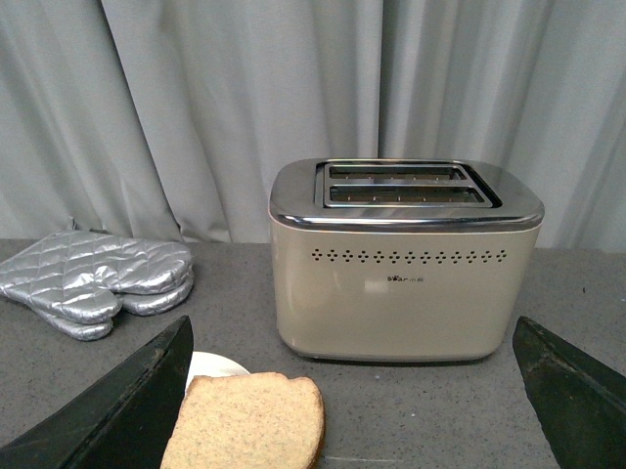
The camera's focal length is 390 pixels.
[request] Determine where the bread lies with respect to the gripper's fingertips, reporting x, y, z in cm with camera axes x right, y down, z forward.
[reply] -5.3, 13.3, 23.4
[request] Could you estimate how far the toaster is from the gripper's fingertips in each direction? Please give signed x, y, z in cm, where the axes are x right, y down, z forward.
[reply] 6.8, -0.8, 23.5
